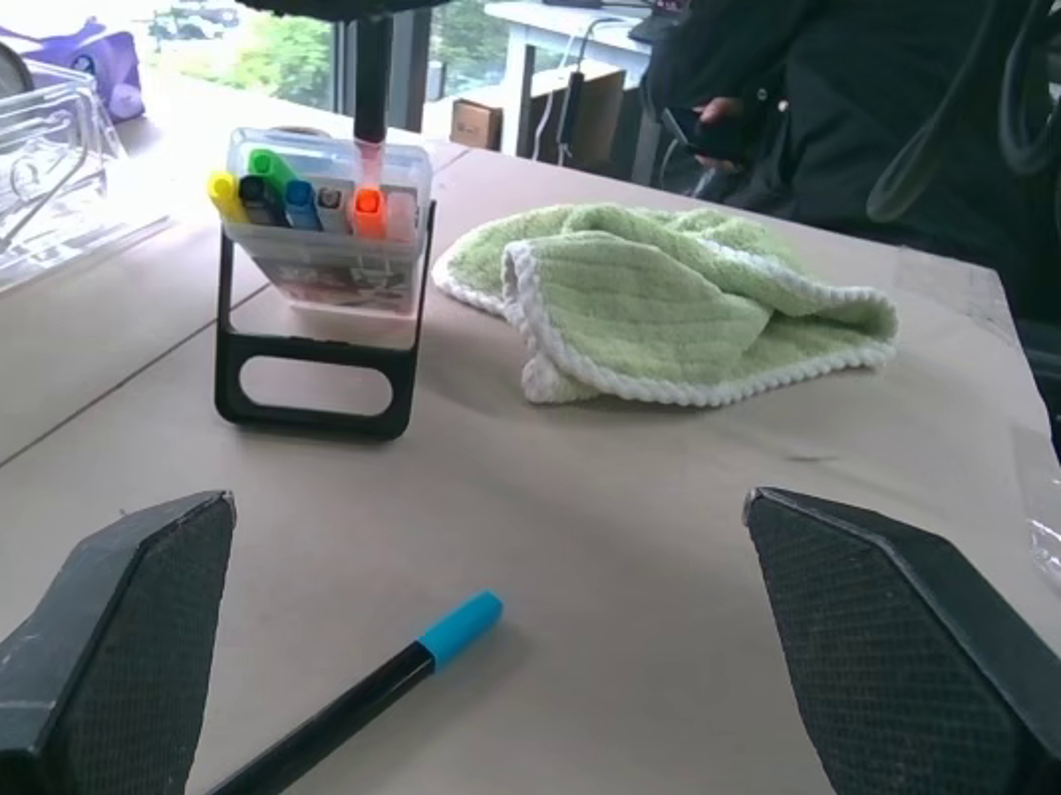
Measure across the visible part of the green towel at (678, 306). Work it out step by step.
True size ~ 21.6 cm
Edges: (461, 301), (892, 311)
Size in the image = sqrt((892 - 461)**2 + (311 - 301)**2) = 431 px
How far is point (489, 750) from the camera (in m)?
0.206
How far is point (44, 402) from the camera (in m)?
0.320
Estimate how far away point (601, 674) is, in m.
0.227
